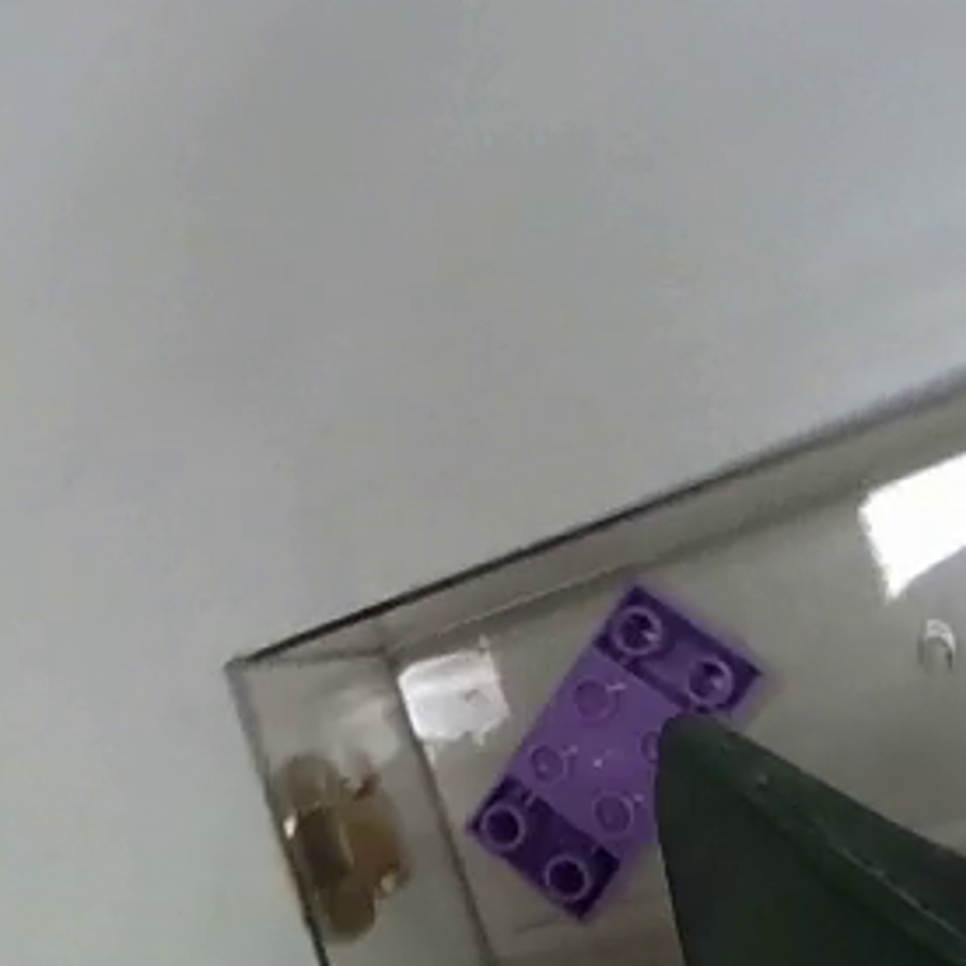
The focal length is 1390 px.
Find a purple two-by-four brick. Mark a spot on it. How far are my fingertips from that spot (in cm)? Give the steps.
Where the fingertips would meet: pixel (255, 752), depth ≈ 14.9 cm
Purple two-by-four brick: pixel (565, 817), depth ≈ 27.7 cm
Ahead = object depth − fingertip depth = 27.7 − 14.9 = 12.8 cm
Right of the fingertips ≈ 5.7 cm
Down from the fingertips ≈ 3.0 cm
Total distance = √(ahead² + right² + down²) = √(12.8² + 5.7² + 3.0²) = 14.3 cm
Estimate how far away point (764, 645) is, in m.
0.28
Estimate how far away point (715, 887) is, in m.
0.13
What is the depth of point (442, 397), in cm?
31.4
